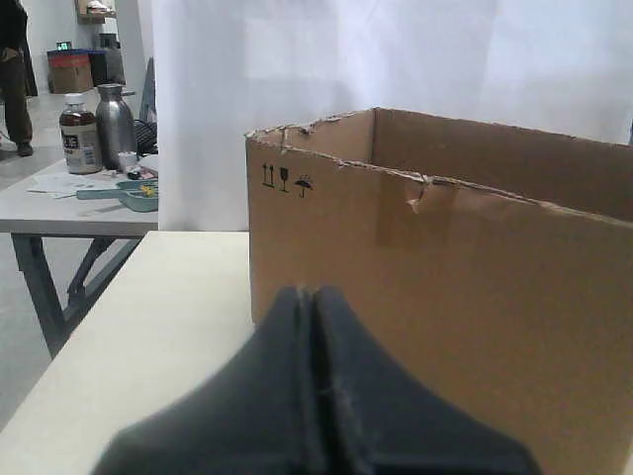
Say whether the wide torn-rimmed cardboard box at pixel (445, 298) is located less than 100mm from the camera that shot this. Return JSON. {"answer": false}
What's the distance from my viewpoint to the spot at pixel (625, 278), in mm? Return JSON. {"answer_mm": 257}
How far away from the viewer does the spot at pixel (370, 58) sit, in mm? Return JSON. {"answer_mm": 625}
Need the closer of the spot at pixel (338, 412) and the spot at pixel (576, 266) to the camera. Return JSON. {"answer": "spot at pixel (338, 412)"}
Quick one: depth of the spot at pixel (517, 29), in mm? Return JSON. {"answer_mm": 622}
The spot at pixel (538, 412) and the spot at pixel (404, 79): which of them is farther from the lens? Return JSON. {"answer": "spot at pixel (404, 79)"}
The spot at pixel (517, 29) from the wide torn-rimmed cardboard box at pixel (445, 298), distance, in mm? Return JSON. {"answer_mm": 450}
